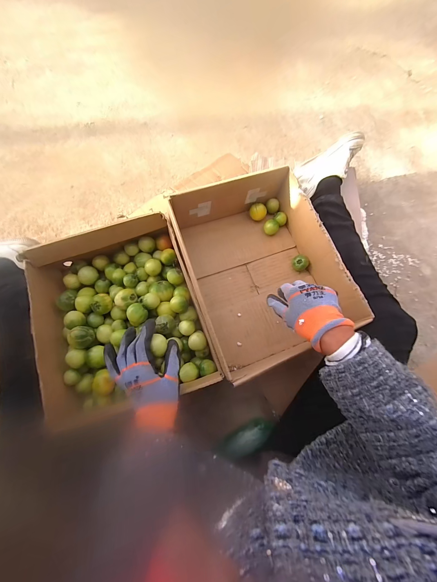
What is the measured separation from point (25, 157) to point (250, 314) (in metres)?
0.879

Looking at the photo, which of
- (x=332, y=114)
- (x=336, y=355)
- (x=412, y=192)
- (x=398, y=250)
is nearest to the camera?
(x=336, y=355)

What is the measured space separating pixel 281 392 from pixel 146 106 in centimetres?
104.8

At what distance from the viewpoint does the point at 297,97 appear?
34.55 inches

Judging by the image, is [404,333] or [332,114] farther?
[332,114]

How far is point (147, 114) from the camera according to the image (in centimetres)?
84.8

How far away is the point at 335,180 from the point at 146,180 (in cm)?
54.3

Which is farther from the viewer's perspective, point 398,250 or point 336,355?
point 398,250

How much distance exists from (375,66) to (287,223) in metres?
0.923

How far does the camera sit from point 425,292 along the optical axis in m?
0.637

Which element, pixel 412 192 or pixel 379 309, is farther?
pixel 412 192

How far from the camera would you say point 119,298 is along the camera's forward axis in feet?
1.468

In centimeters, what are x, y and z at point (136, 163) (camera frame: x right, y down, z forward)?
(-26.4, -41.3, 77.1)

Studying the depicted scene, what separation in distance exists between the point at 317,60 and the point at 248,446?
1.357 meters

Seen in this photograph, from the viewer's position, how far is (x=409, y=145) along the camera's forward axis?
2.722 feet

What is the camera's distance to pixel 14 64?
897 mm

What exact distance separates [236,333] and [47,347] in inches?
13.59

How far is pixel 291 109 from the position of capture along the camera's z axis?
0.860 m

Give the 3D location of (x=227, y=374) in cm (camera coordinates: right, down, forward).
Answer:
(1.4, 13.4, 38.2)

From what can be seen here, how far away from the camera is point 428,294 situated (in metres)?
0.635

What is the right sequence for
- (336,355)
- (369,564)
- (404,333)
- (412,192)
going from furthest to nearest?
1. (412,192)
2. (404,333)
3. (336,355)
4. (369,564)

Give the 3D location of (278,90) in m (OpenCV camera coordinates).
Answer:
(0.225, -0.752, 0.896)

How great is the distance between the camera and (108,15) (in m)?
1.083
